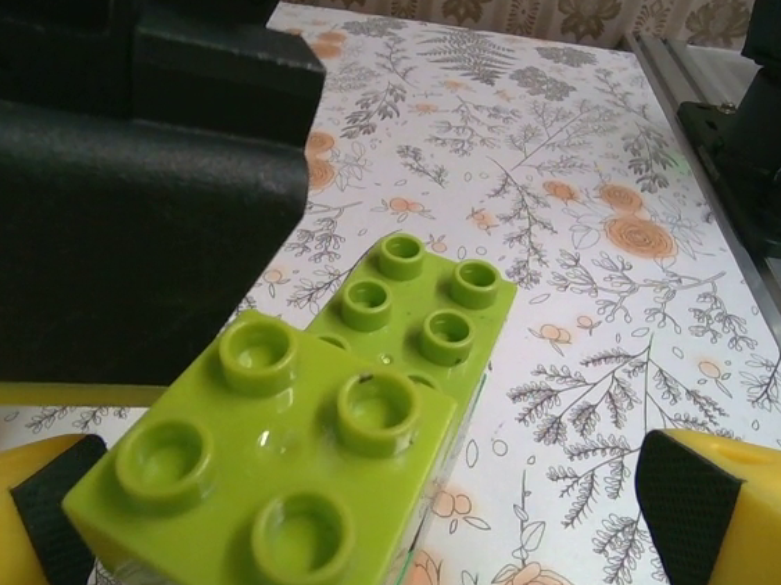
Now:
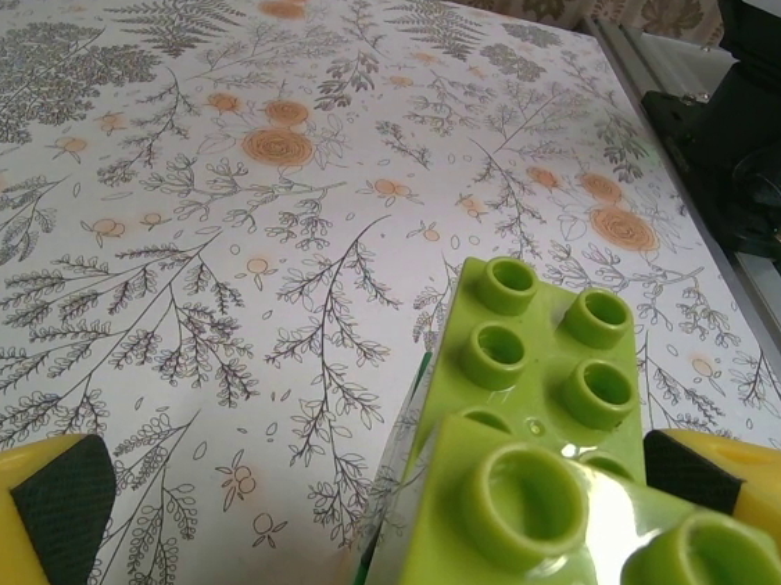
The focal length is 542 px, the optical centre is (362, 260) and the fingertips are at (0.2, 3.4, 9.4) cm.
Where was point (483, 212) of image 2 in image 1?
[493, 225]
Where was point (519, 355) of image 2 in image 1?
[381, 302]
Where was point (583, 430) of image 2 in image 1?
[428, 365]
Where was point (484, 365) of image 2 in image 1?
[350, 309]
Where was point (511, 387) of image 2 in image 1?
[377, 330]
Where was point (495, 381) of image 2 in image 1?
[360, 324]
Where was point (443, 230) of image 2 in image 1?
[451, 242]
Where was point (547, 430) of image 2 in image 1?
[394, 362]
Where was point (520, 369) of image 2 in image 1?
[381, 314]
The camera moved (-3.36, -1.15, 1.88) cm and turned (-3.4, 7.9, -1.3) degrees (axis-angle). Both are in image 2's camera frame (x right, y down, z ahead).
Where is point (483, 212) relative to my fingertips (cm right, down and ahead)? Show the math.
In image 1: (493, 225)
Lens distortion: small
With the camera's turn undone = (493, 225) rotated by (3.4, -7.9, 1.3) degrees = (418, 196)
Disparity in x = 418 - 483 = -65 px
Pixels from centre = 418 - 362 = 56 px
Depth = (focal length × move right - pixels from centre × move ahead) / disparity = (542 × (-3.36) - 56 × 1.88) / (-65) = (-1821.12 - 105.28) / (-65) = -1926.4 / (-65) = 29.6 cm
Right of the camera = (x - centre x) × depth / focal length = (483 - 362) × 29.6 / 542 = 6.6 cm
Down from the camera = (y - centre y) × depth / focal length = (212 - 260) × 29.6 / 542 = -2.6 cm
Offset = (right, down, depth) - fingertips = (6.6, -2.6, 29.6) - (0.2, 3.4, 9.4) = (6.4, -6.0, 20.2) cm
Would the fingertips close on that exact spot? no
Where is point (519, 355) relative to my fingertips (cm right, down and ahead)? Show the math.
In image 1: (381, 302)
Lens distortion: small
With the camera's turn undone = (381, 302) rotated by (3.4, -7.9, 1.3) degrees = (306, 269)
Disparity in x = 306 - 519 = -213 px
Pixels from centre = 306 - 362 = -56 px
Depth = (focal length × move right - pixels from centre × move ahead) / disparity = (542 × (-3.36) - (-56) × 1.88) / (-213) = (-1821.12 - (-105.28)) / (-213) = -1715.84 / (-213) = 8.1 cm
Right of the camera = (x - centre x) × depth / focal length = (519 - 362) × 8.1 / 542 = 2.3 cm
Down from the camera = (y - centre y) × depth / focal length = (355 - 260) × 8.1 / 542 = 1.4 cm
Offset = (right, down, depth) - fingertips = (2.3, 1.4, 8.1) - (0.2, 3.4, 9.4) = (2.1, -2.0, -1.3) cm
Would the fingertips close on that exact spot? no
